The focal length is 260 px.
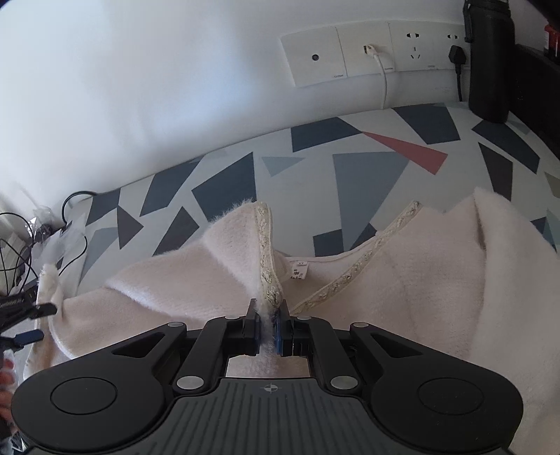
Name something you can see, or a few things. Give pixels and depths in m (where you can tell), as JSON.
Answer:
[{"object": "black bottle", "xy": [490, 60]}, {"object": "patterned table", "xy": [368, 175], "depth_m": 0.285}, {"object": "cream fluffy garment", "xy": [403, 280]}]

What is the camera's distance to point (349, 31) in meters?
0.271

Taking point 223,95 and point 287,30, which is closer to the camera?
point 287,30

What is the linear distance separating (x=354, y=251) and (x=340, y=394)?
0.164 metres

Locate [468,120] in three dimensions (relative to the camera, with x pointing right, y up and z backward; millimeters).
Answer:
(317, 193, -289)

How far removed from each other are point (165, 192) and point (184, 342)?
1.202ft

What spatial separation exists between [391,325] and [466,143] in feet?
0.968

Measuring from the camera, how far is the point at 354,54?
0.298 metres

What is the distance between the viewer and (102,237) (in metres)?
0.394

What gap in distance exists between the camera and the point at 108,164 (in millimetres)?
434

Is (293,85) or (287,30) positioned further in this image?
(293,85)

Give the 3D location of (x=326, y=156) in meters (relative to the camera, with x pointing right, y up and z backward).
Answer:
(0.076, 0.113, -0.325)

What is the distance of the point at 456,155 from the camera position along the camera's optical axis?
0.259 metres

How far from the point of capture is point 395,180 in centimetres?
26.7

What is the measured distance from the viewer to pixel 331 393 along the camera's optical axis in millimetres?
51

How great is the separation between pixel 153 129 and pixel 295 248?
332 mm

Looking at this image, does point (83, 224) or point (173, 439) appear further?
point (83, 224)

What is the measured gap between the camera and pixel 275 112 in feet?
1.251
